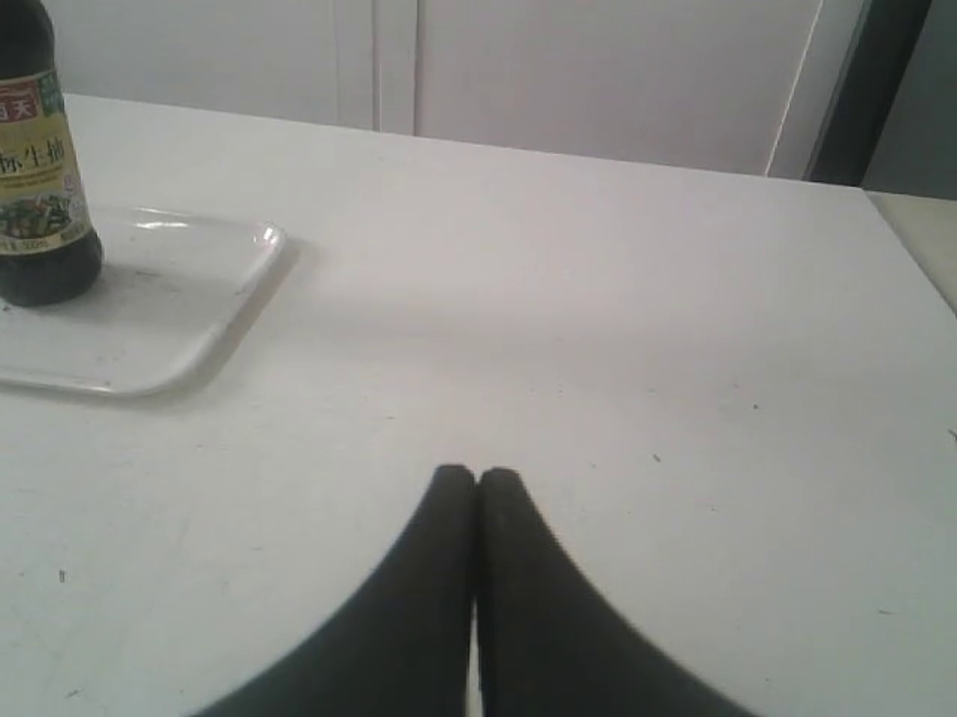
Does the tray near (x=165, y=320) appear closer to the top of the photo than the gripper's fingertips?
Yes.
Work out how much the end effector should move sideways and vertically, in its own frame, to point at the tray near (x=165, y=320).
Move 0.176 m to the left and 0.074 m down.
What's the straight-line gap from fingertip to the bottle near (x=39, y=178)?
The gap is 0.375 m.
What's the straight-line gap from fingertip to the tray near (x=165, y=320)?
The gap is 0.358 m.
